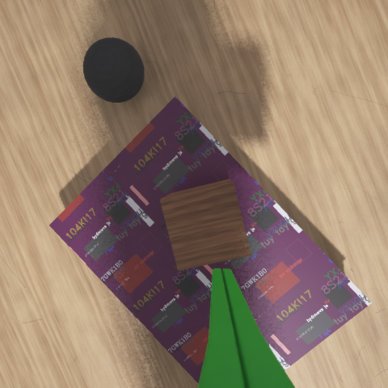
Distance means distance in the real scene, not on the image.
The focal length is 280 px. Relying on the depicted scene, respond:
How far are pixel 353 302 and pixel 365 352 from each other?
0.068 m

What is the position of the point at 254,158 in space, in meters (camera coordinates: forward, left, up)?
(0.218, -0.047, 0.027)

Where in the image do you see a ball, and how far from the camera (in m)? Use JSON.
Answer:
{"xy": [113, 69], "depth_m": 0.178}

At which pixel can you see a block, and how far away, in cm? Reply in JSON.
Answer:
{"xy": [205, 225], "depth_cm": 15.2}

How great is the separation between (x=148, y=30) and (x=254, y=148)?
123 mm

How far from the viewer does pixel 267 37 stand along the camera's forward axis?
0.686 feet

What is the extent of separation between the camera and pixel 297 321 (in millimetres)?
196

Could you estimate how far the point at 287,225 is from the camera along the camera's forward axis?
190 millimetres

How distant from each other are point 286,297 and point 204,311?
0.190 ft

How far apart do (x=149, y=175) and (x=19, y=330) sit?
193mm

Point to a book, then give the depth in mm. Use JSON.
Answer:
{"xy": [180, 300], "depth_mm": 200}

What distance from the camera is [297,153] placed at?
0.215 metres

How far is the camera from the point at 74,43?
0.219 metres

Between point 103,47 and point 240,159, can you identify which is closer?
point 103,47

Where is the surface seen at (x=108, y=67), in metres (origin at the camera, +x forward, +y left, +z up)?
(0.177, 0.055, 0.082)

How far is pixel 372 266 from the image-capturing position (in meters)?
0.219

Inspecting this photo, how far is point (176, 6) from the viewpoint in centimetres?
21.1

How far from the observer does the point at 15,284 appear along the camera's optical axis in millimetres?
241

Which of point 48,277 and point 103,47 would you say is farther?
point 48,277
